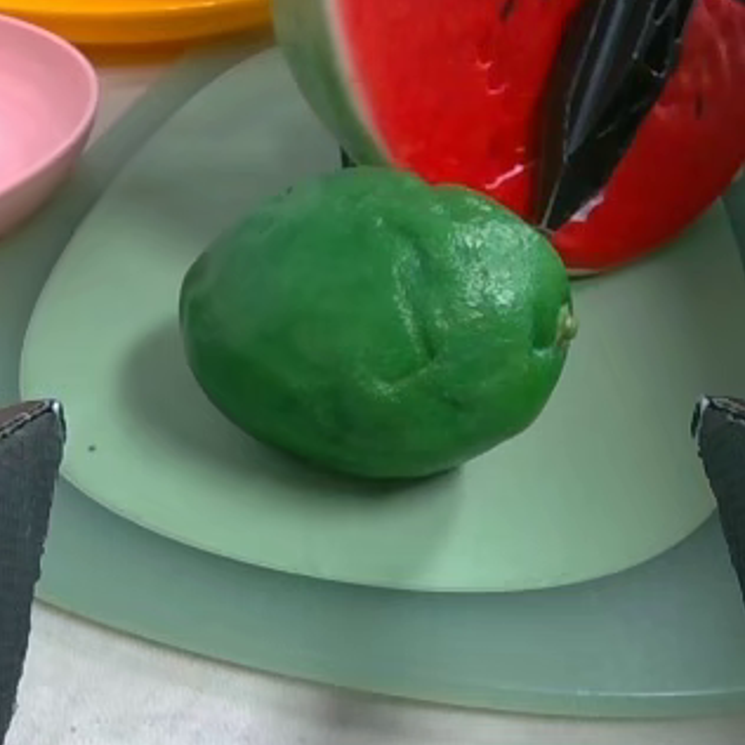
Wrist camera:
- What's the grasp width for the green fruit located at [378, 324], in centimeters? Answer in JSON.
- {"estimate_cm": 6.5}
